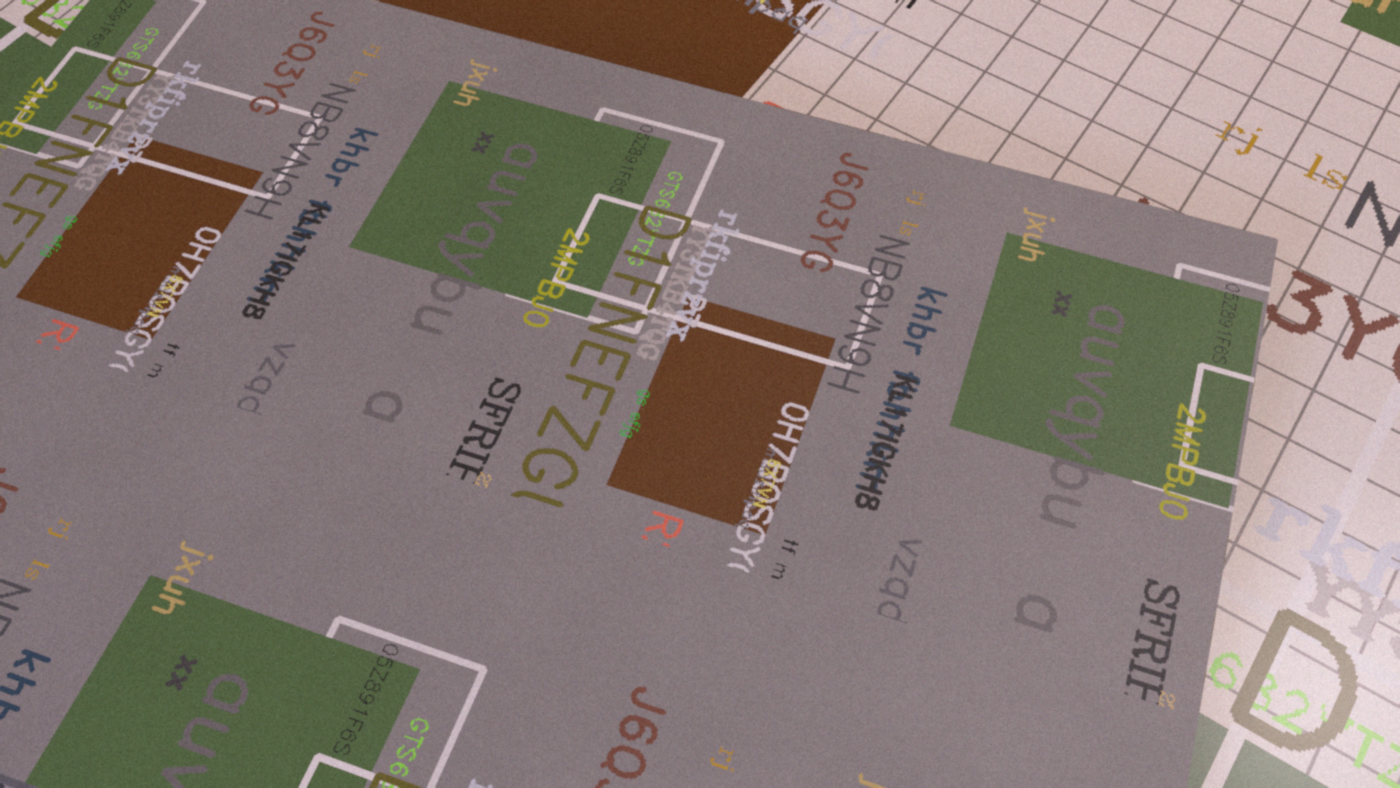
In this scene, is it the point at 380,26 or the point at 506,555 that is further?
the point at 380,26

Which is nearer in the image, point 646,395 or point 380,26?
point 646,395

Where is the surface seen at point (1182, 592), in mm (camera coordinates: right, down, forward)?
(69, 28, 198)

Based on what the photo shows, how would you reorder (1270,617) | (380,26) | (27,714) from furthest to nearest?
(380,26)
(1270,617)
(27,714)

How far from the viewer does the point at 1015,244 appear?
23.0 cm

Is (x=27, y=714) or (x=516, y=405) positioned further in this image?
(x=516, y=405)

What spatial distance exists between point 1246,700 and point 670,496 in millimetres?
88

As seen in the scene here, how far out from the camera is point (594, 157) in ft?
0.784

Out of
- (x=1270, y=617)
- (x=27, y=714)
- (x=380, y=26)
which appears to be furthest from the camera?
(x=380, y=26)

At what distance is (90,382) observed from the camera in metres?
0.215

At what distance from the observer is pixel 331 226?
0.757 feet

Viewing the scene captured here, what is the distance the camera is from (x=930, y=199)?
235 mm

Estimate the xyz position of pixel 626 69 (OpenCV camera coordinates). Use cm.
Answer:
(-1.3, -5.8, 25.0)

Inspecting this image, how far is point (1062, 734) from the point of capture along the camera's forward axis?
187mm

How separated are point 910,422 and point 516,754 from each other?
3.00 inches

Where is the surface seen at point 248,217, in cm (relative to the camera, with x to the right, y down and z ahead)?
(-7.5, -2.9, 23.2)

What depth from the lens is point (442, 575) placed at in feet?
0.650

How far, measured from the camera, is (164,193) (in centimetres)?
23.4

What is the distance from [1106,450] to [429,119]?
4.99 inches

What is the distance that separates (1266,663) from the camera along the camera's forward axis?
8.03 inches

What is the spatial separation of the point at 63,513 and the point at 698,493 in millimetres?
93

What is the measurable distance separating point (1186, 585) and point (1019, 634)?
2.6cm

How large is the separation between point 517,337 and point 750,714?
0.232 feet
